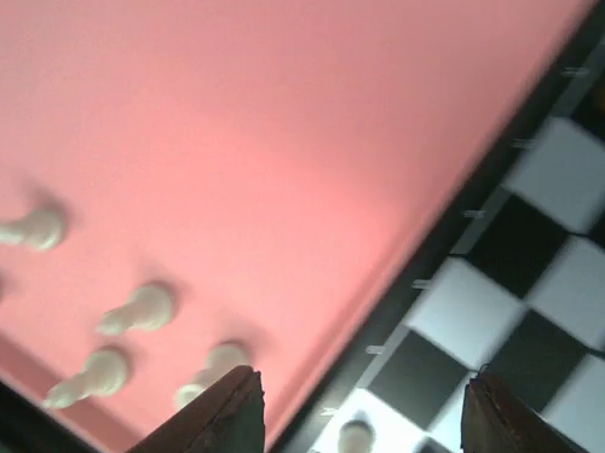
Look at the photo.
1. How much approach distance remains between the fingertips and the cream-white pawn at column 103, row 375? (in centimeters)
The cream-white pawn at column 103, row 375 is 7.8 cm ahead.
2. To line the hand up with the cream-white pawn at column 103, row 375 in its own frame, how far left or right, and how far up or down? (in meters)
Move the gripper 0.112 m to the left and 0.069 m down.
